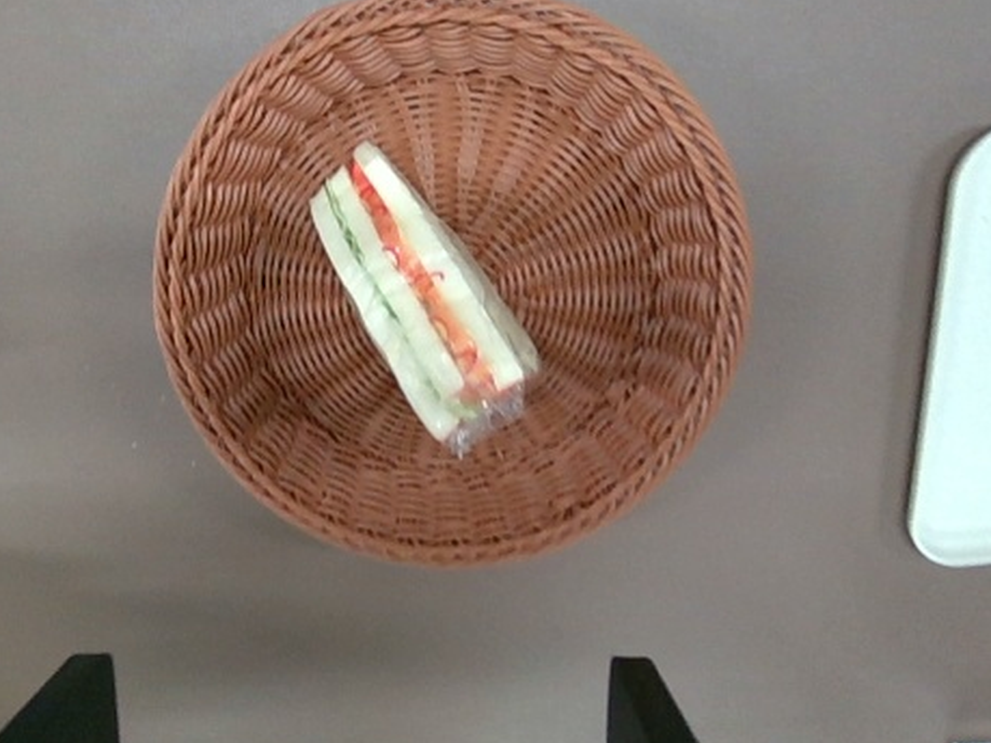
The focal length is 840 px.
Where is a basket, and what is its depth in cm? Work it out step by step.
Location: (253, 430)
Edges: (242, 484), (662, 64)
Size in the image = sqrt((662 - 242)**2 + (484 - 64)**2) = 594 px
Real size ~ 29.1 cm
Distance = focal length * real size / size in the image = 840 * 29.1 / 594 = 41.2 cm
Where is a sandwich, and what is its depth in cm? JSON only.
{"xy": [424, 292], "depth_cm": 36.5}
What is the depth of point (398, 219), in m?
0.383
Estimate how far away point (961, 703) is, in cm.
57.0
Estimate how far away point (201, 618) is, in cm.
54.3
